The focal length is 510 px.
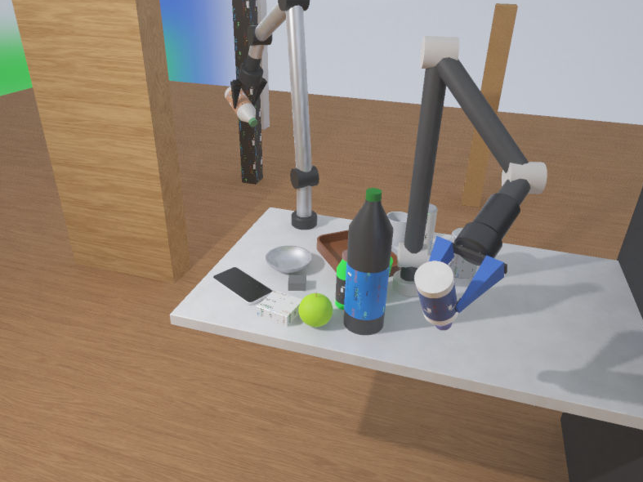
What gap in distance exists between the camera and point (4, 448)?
5.014ft

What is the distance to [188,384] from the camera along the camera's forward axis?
177.9 centimetres

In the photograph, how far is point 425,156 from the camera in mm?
1042

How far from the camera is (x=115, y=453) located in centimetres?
152.3

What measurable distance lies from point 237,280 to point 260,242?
0.211 m

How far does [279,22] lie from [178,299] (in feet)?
4.216

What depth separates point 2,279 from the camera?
2.319m

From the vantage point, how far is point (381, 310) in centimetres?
106.1

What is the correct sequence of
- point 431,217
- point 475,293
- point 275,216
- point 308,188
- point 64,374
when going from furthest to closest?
point 64,374, point 275,216, point 308,188, point 431,217, point 475,293

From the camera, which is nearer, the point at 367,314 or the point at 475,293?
the point at 475,293

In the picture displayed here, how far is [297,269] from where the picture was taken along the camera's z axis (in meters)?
1.252

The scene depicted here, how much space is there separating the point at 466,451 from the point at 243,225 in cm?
172.9

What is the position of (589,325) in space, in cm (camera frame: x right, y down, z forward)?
(59.1, 18.7, 112.5)

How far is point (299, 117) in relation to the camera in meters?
1.368

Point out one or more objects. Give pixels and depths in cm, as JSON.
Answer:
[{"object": "box", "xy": [279, 308], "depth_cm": 110.5}, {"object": "bottle", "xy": [368, 266], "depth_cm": 99.4}, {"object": "phone", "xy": [242, 286], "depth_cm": 121.1}, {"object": "block", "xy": [296, 283], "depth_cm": 120.4}]

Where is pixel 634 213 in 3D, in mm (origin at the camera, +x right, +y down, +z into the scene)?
(805, -70, 1314)

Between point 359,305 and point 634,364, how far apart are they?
1.835ft

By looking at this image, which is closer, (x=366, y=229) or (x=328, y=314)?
(x=366, y=229)
